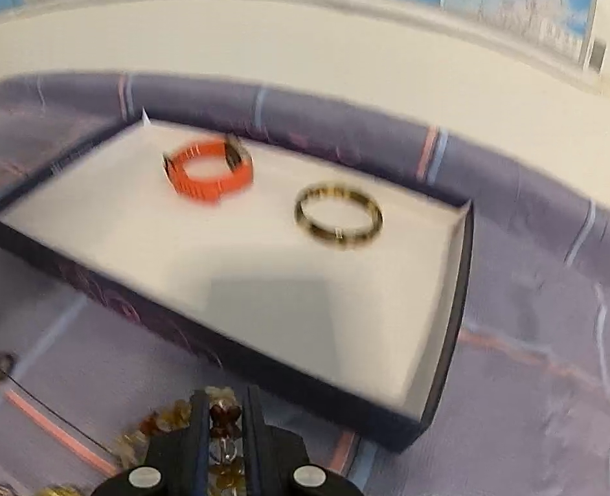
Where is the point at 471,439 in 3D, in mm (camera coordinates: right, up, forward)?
(86, -88, 167)

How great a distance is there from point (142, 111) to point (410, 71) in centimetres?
24.8

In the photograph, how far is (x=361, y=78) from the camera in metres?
0.34

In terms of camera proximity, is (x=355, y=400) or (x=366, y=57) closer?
(x=355, y=400)

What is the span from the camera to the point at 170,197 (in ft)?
0.92

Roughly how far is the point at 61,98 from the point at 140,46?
0.14m

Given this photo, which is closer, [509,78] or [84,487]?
[84,487]

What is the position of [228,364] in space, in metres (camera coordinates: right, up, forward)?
(-0.034, -0.053, 0.172)

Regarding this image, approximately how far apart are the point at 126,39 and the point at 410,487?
49.5cm

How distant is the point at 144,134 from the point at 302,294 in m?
0.23

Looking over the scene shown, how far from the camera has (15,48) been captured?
43.7 cm

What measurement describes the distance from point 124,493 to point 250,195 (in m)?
0.24

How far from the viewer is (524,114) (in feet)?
1.00

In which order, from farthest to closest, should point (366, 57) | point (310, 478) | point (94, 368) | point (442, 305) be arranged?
point (366, 57)
point (442, 305)
point (94, 368)
point (310, 478)

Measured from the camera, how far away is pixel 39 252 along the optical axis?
0.20 metres

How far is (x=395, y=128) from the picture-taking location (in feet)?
1.13

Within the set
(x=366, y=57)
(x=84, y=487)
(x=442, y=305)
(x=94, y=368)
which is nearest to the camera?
(x=84, y=487)

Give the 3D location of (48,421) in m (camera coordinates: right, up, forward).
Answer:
(-0.116, -0.078, 0.141)

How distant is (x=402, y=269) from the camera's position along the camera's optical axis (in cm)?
25.0

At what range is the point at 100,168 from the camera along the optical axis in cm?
30.0

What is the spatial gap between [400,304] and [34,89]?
1.789 ft

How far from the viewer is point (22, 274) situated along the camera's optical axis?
20.7cm

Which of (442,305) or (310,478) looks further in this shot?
(442,305)
